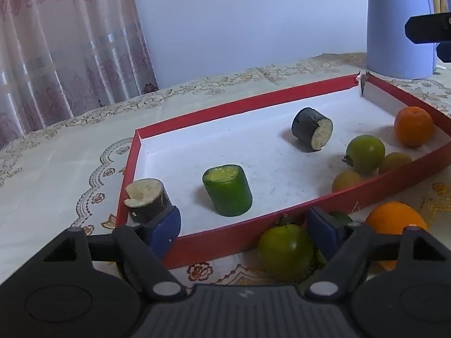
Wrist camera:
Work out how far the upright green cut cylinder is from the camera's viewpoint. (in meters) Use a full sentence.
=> From the lens, the upright green cut cylinder is about 0.192m away.
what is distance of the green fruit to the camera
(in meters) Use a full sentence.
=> Looking through the camera, the green fruit is about 0.143m away.
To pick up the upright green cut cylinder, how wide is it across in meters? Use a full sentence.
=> The real-world width of the upright green cut cylinder is close to 0.031m.
